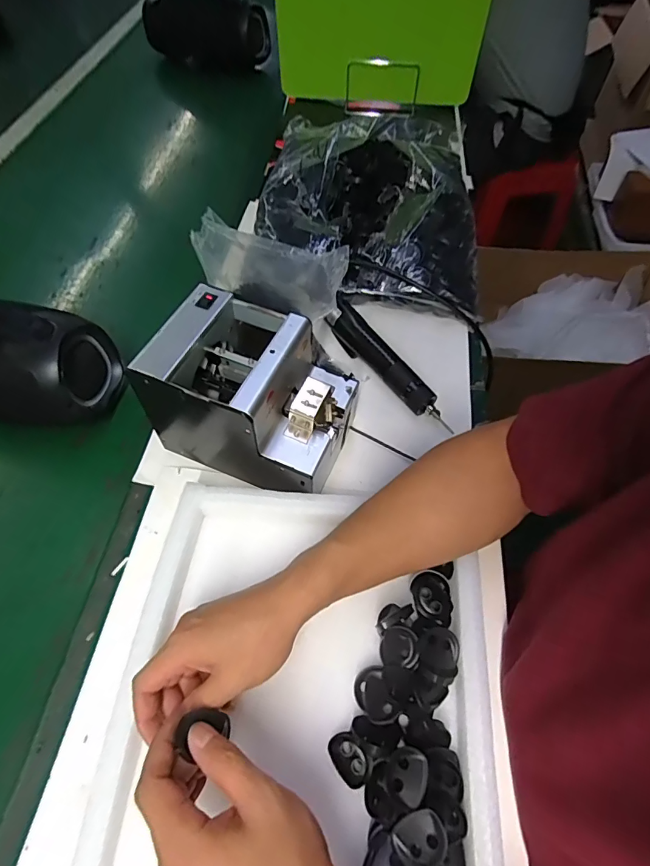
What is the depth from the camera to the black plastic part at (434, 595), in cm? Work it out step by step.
Edge pixels: (427, 570), (436, 625)
Real size parallel to the image plane ≈ 4.9 cm
Size in pixels = √((436 − 427)² + (625 − 570)²) = 56 px
Focal length ≈ 440 px
Distance from the camera = focal length × real size ÷ size in pixels = 440 × 4.9 ÷ 56 = 38.5 cm
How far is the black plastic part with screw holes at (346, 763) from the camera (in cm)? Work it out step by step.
Edge pixels: (336, 734), (363, 786)
Real size parallel to the image plane ≈ 4.4 cm
Size in pixels = √((363 − 336)² + (786 − 734)²) = 59 px
Distance from the camera = focal length × real size ÷ size in pixels = 440 × 4.4 ÷ 59 = 32.8 cm
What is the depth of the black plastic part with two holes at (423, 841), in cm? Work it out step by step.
Edge pixels: (390, 837), (447, 837)
Real size parallel to the image plane ≈ 3.8 cm
Size in pixels = 447 − 390 = 57 px
Distance from the camera = focal length × real size ÷ size in pixels = 440 × 3.8 ÷ 57 = 29.3 cm
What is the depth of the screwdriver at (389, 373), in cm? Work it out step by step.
Edge pixels: (337, 309), (454, 434)
Real size parallel to the image plane ≈ 21.2 cm
Size in pixels = √((454 − 337)² + (434 − 309)²) = 171 px
Distance from the camera = focal length × real size ÷ size in pixels = 440 × 21.2 ÷ 171 = 54.5 cm
